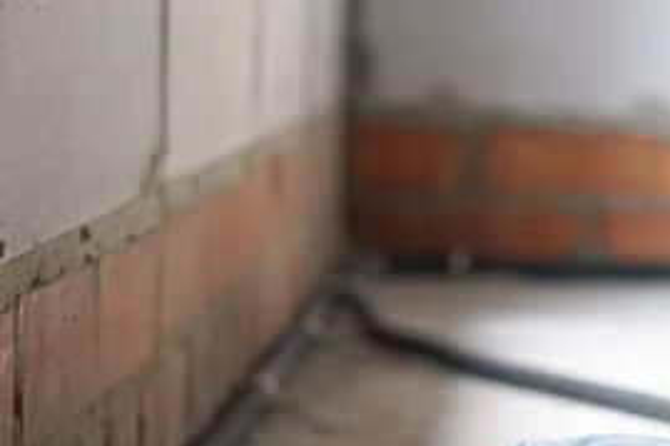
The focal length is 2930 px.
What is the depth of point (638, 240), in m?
3.141
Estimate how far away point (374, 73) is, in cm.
309.5
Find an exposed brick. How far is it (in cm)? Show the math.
Position in the image: (469, 232)
Edges: (354, 227), (579, 235)
Size in the image = sqrt((579 - 354)^2 + (235 - 227)^2) = 225 px
Physical size ≈ 24.0 cm
Distance from the camera = focal length * physical size / size in the image = 2930 * 24.0 / 225 = 312.5 cm
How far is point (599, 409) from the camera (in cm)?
213.9
